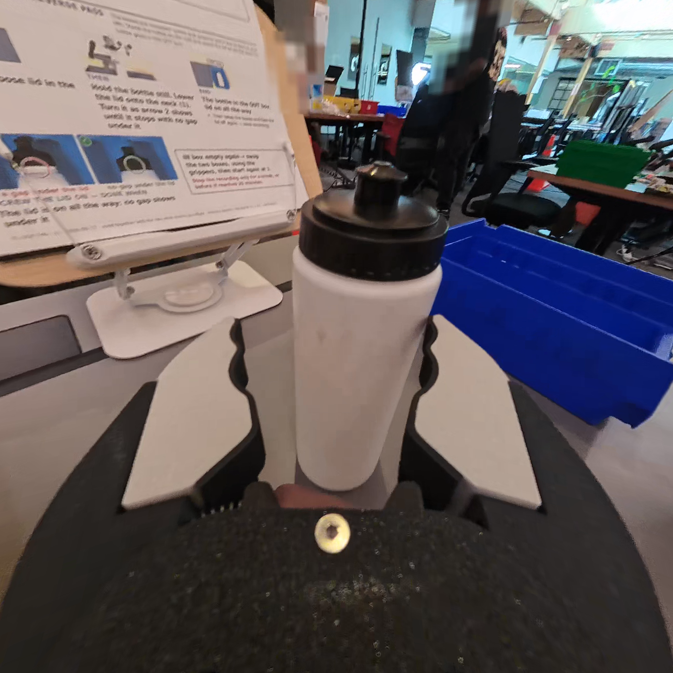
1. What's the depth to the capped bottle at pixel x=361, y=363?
13.1 centimeters
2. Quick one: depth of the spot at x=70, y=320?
35.5 centimeters
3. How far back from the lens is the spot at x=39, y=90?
20.8 centimeters
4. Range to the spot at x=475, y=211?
188.0 centimeters
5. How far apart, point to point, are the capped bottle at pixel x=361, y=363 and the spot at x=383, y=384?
2.1 centimeters
